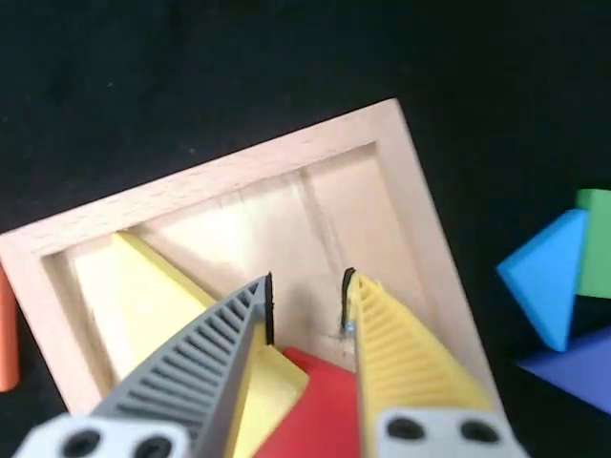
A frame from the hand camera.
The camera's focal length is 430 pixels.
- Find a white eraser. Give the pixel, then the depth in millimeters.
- No white eraser visible.
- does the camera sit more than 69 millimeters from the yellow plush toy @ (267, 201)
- Yellow plush toy not visible.
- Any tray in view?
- Yes.
